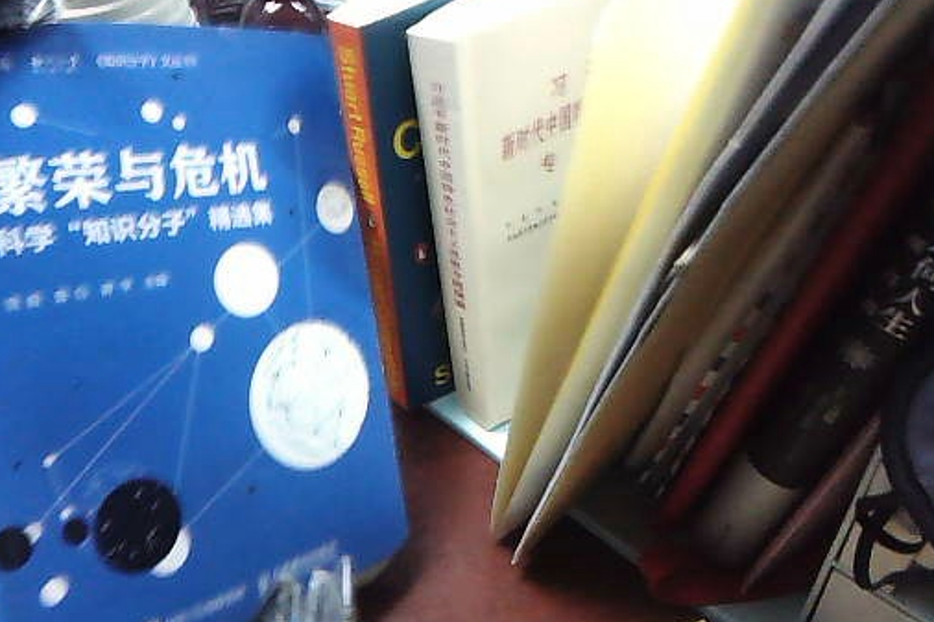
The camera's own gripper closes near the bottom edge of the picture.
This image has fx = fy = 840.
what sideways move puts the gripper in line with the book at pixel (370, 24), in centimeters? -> 0.2 centimeters to the right to line up with the book at pixel (370, 24).
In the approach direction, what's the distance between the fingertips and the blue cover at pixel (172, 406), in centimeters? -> About 16.5 centimeters, forward only.
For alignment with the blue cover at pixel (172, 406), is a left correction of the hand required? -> yes
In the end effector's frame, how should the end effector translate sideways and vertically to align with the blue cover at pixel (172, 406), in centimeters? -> In the end effector's frame, pointing the fingers straight at the blue cover at pixel (172, 406) calls for a shift of 6.6 centimeters to the left and 11.5 centimeters down.
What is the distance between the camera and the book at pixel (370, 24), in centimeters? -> 30.8 centimeters, roughly.
